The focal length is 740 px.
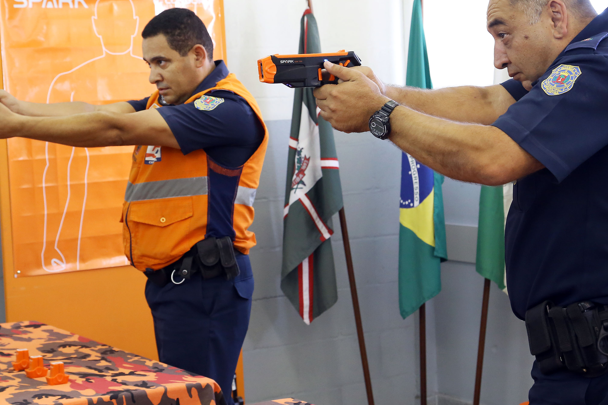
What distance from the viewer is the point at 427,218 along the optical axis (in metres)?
3.06

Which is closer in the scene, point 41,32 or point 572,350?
point 572,350

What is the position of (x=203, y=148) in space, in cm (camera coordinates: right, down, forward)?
(-27, -15, 202)

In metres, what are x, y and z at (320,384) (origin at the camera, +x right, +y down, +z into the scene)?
(0.07, 0.82, 3.34)

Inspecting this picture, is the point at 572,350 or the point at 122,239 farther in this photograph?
the point at 122,239

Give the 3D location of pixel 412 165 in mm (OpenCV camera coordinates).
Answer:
(448, -152, 3069)

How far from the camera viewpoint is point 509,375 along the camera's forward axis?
10.3 ft

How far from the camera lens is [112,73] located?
102 inches

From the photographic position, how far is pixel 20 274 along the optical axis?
8.06ft

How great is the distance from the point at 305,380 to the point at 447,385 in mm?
698

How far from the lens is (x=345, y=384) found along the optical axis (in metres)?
3.41

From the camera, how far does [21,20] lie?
2.46m

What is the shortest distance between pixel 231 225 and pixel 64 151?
2.65 ft

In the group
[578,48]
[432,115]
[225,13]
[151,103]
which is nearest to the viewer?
[578,48]

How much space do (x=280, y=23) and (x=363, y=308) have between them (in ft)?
4.39

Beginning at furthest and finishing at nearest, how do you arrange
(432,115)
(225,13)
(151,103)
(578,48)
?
(225,13)
(151,103)
(432,115)
(578,48)

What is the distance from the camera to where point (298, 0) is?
3174 millimetres

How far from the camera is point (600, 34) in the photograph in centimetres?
131

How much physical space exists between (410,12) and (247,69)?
0.90 m

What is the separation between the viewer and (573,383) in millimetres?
1301

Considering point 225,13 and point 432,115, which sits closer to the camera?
point 432,115

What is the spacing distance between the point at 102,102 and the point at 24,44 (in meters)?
0.32

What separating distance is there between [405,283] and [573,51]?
1.96 meters
